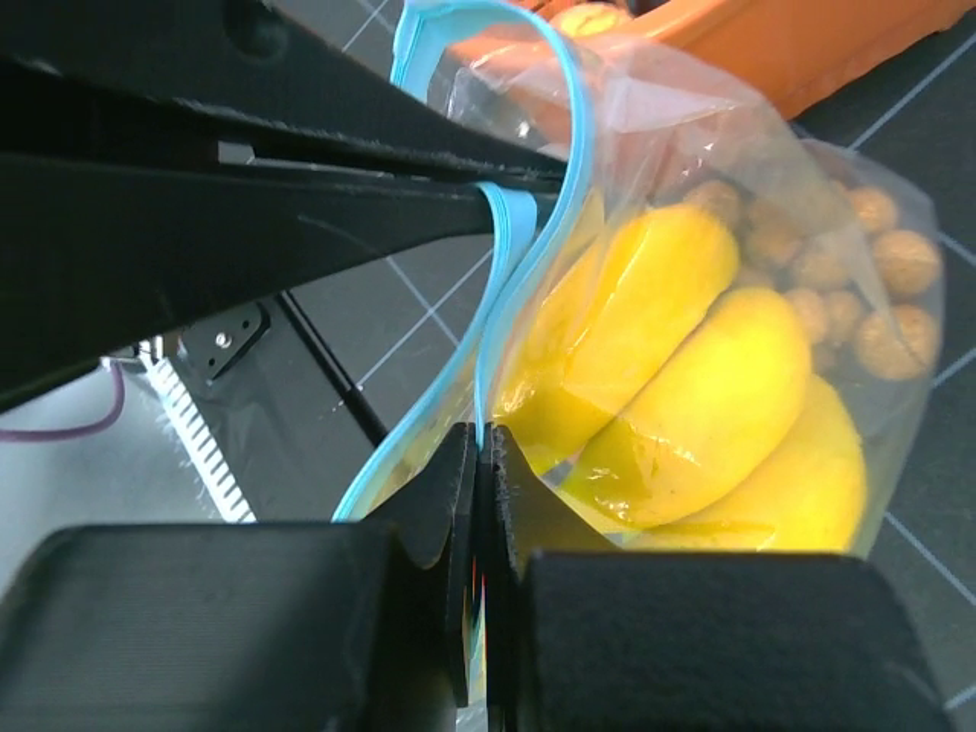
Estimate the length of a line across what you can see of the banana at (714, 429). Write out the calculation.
Physical size ~ 3.3 cm
Opposite edges: (655, 375), (756, 467)
Size in the image = sqrt((756 - 655)**2 + (467 - 375)**2) = 137 px
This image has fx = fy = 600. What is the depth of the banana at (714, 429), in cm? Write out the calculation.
Depth = focal length * physical size / size in the image = 600 * 3.3 / 137 = 14.5 cm
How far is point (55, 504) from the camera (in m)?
0.49
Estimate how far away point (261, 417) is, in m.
0.42
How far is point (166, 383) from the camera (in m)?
0.46
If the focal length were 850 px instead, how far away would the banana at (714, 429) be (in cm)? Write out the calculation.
Depth = focal length * physical size / size in the image = 850 * 3.3 / 137 = 20.5 cm
